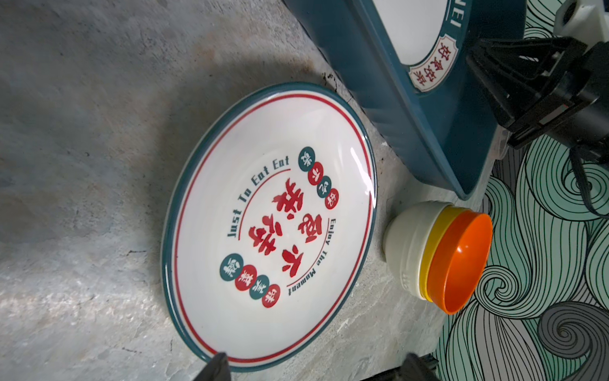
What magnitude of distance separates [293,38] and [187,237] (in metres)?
0.144

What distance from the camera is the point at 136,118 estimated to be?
14.1 cm

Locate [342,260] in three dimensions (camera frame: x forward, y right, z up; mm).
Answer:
(267, 38, -66)

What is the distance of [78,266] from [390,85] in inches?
7.84

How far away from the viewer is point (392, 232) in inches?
12.82

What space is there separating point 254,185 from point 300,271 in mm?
90

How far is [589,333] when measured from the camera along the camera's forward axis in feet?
1.819

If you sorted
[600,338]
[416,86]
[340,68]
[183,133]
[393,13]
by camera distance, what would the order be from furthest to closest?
[600,338], [416,86], [393,13], [340,68], [183,133]

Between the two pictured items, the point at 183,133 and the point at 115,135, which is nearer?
the point at 115,135

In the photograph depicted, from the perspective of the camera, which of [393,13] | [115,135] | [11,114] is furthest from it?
[393,13]

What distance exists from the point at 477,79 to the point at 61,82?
33.1 cm

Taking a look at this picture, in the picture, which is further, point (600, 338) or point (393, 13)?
point (600, 338)

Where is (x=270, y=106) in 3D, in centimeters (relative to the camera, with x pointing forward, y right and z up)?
(16.9, -2.0, 4.6)

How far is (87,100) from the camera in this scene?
0.128 m

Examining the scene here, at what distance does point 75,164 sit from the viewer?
12.8cm

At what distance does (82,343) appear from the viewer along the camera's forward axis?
139mm

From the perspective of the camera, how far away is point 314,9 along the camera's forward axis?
6.45 inches

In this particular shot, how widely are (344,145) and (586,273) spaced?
73.8cm

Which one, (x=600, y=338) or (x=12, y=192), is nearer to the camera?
(x=12, y=192)

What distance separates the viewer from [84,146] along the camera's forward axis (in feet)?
0.425

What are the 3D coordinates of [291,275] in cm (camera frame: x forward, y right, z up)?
(23.2, -1.1, -6.9)

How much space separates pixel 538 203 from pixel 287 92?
802mm

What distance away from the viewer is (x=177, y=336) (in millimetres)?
175
